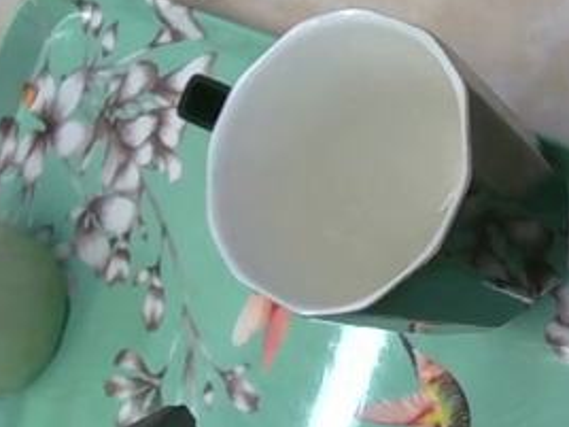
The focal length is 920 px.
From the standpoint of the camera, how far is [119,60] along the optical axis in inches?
18.89

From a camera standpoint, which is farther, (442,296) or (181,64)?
(181,64)

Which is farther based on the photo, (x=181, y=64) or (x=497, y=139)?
(x=181, y=64)

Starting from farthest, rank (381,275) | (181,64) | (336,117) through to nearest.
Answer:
(181,64) > (336,117) > (381,275)

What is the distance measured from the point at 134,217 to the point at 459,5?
18.1 centimetres

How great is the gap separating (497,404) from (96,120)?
0.833 feet

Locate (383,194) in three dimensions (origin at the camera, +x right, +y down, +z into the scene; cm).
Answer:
(2.7, -0.5, 24.8)

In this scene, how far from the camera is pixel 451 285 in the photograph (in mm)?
247

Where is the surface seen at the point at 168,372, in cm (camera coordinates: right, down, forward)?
(-4.9, 7.1, 42.1)

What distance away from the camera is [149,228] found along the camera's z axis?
445mm

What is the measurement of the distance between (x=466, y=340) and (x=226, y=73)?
17.4cm

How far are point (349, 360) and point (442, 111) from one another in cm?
15.7

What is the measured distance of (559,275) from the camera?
313 mm

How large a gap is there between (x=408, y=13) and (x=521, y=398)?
0.549 ft

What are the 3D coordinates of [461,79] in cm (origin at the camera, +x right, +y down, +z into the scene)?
(4.4, -3.3, 22.9)

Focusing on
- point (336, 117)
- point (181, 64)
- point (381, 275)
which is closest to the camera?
point (381, 275)

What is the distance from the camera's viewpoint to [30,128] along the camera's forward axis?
0.510 meters

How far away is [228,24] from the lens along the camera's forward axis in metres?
0.425

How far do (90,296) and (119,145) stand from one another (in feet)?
0.239

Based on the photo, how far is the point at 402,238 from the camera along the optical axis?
237mm

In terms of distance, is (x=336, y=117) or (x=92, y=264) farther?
(x=92, y=264)

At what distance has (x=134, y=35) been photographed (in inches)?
18.76

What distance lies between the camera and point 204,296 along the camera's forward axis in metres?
0.417
